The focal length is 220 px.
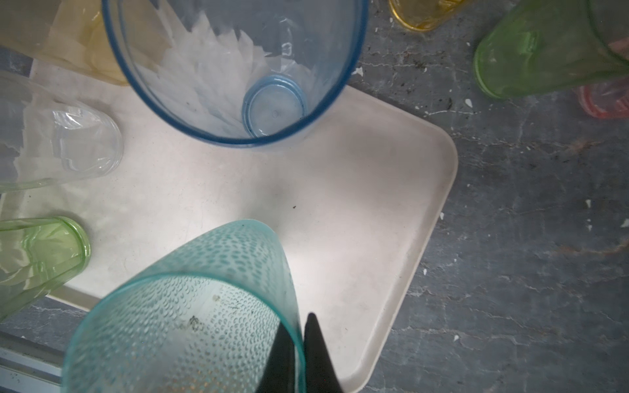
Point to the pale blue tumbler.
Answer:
(238, 67)

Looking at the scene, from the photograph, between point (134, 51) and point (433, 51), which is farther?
point (433, 51)

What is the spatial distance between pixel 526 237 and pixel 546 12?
0.190 meters

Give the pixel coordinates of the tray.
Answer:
(374, 203)

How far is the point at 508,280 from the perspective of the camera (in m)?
0.233

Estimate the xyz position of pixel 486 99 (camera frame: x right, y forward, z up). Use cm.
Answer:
(17.9, 21.4, 8.9)

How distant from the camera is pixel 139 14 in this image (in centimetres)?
7.6

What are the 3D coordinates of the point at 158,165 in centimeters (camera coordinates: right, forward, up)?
(-13.7, 20.9, 2.8)

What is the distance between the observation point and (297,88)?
0.668 ft

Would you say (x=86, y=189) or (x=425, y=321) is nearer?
(x=86, y=189)

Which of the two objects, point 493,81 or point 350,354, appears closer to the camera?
point 493,81

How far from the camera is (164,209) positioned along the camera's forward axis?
0.702 ft

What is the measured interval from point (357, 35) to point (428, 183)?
0.184 meters

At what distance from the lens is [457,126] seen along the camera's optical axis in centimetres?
21.6

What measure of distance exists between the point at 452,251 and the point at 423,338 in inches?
3.68

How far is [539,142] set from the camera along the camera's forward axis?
0.720 ft

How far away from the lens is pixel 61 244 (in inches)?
7.46

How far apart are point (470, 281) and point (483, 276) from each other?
1.4cm

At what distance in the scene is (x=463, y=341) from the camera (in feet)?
0.785

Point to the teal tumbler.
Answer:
[203, 272]
